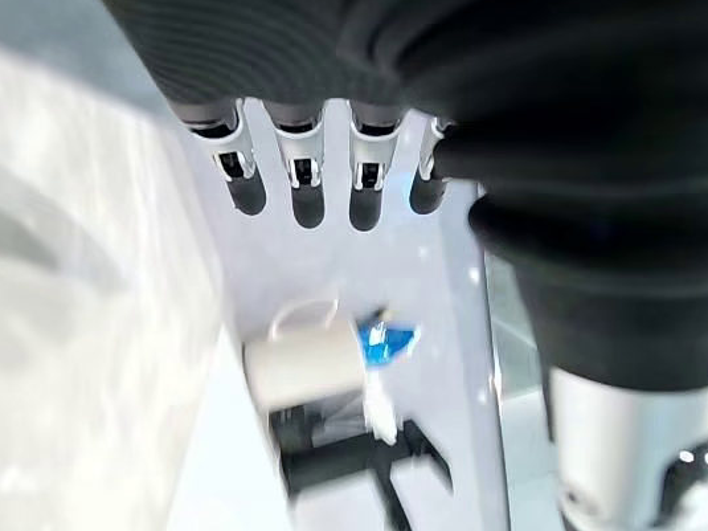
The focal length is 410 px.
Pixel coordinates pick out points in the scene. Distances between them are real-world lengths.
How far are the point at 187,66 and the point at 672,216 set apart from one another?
0.076 meters

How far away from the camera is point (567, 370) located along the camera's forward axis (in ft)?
0.303

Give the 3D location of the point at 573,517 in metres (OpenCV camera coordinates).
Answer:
(0.093, 0.106, 0.173)

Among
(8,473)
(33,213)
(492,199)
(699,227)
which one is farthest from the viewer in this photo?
(33,213)

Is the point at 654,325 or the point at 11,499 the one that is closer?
the point at 654,325

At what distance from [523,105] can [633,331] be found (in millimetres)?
36

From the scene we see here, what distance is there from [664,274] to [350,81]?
0.053 m

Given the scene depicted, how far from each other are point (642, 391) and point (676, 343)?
0.031 meters

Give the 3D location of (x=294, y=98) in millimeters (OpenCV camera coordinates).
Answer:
(-11, -30, 77)

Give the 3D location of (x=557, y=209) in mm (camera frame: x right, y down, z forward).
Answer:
(30, -8, 61)

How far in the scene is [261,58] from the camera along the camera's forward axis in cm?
6.6

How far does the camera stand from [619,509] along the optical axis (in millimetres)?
132

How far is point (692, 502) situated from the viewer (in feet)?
0.438

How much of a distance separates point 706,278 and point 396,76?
0.048 metres

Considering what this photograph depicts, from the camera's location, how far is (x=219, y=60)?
0.226 ft

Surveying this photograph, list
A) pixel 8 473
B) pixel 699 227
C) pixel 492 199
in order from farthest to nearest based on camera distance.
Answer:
1. pixel 8 473
2. pixel 492 199
3. pixel 699 227

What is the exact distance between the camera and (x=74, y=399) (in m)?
0.130

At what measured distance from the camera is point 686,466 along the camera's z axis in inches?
4.73

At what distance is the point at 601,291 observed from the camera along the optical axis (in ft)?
0.193

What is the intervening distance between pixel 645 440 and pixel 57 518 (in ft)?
0.502

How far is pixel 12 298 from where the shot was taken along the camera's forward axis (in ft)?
0.378

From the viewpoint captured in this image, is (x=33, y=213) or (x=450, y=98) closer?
(x=450, y=98)
